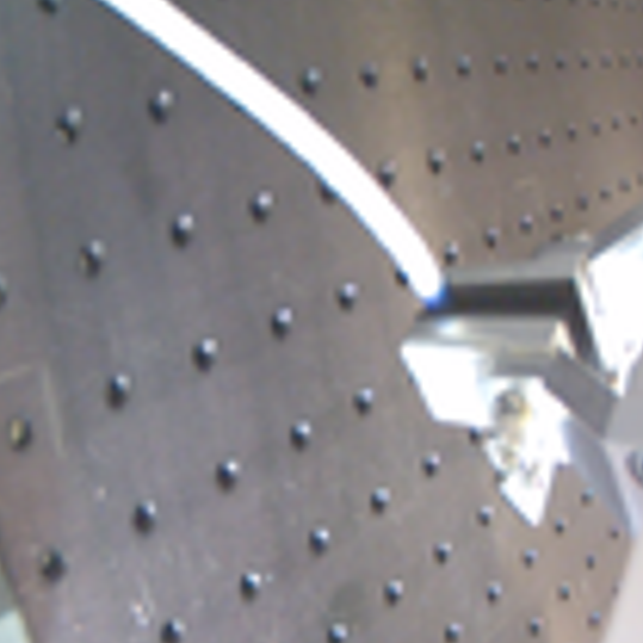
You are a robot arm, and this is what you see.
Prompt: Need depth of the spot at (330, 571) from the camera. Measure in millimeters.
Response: 187 mm

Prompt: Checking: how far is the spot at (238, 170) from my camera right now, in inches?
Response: 6.7 in

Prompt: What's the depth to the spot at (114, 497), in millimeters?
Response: 147 mm

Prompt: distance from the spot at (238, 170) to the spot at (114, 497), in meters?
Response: 0.072 m

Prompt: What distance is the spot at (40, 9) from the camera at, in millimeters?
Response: 139 mm

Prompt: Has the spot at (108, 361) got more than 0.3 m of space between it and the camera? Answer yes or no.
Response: no

